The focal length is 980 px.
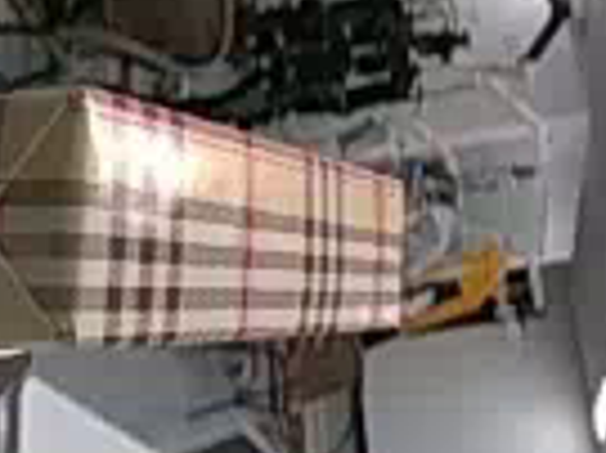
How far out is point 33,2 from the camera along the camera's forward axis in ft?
6.65

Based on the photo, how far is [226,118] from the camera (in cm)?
352.3

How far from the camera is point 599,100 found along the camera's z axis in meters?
7.59

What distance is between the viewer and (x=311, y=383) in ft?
15.46

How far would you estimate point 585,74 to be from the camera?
7.64 meters

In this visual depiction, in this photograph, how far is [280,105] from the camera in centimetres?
353.9

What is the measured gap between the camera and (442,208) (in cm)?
447.4
